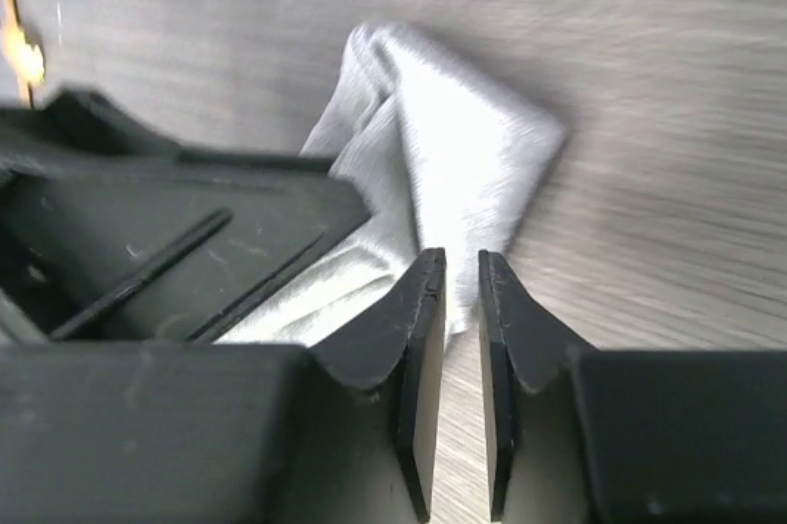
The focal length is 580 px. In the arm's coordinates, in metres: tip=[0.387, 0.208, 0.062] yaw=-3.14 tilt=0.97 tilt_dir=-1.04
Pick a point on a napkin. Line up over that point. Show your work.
Napkin: pixel (454, 146)
Where the gripper would land: (542, 244)
Error right in the image ≈ -0.033 m
Error up in the image ≈ 0.031 m
Image right, in the arm's axes = (cos(yaw), sin(yaw)) = (cos(-3.14), sin(-3.14)) = (-1.000, -0.002)
Image up, in the arm's axes = (-sin(yaw), cos(yaw)) = (0.002, -1.000)
Move = error right * image right + error up * image up = -0.033 * (-1.000, -0.002) + 0.031 * (0.002, -1.000) = (0.033, -0.031) m
Goal = tip + move = (0.387, 0.208) + (0.033, -0.031) = (0.420, 0.177) m
Length of the move = sqrt(0.033^2 + (-0.031)^2) = 0.045 m
Already lined up (within 0.02 m)? 0.045 >= 0.02, so no
